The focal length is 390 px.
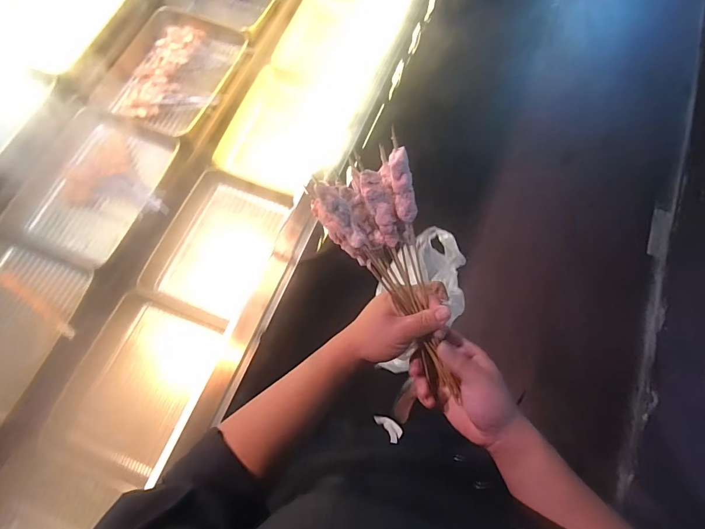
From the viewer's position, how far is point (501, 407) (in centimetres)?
41.2

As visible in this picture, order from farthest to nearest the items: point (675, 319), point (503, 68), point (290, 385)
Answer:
point (503, 68)
point (675, 319)
point (290, 385)

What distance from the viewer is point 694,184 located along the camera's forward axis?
6.113 feet

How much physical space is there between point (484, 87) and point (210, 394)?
5.681 ft

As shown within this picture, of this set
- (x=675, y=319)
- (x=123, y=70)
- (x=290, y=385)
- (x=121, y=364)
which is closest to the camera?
(x=290, y=385)

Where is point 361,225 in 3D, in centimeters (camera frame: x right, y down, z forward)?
(0.9, -4.0, 38.9)

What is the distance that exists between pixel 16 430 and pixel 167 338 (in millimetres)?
314

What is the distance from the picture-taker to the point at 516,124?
182.2cm

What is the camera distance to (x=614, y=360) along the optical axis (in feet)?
5.295

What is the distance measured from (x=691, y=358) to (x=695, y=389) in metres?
0.106

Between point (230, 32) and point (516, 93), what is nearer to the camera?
point (230, 32)

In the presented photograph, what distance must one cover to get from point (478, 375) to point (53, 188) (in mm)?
1021

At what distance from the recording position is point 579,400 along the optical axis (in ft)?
5.288

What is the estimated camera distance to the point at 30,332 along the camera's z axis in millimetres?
783

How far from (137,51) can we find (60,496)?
3.517 feet

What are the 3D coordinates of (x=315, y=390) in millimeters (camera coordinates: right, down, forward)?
(-42, 142, 434)

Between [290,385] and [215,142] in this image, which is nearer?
[290,385]

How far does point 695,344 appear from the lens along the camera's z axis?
4.523ft

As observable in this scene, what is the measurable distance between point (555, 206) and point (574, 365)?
0.709 m

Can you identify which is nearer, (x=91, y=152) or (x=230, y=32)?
(x=91, y=152)

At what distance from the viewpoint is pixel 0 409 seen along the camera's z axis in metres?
0.738

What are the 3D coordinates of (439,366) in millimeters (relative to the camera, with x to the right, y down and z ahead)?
(99, 117, 443)

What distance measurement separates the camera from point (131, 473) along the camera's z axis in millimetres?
791
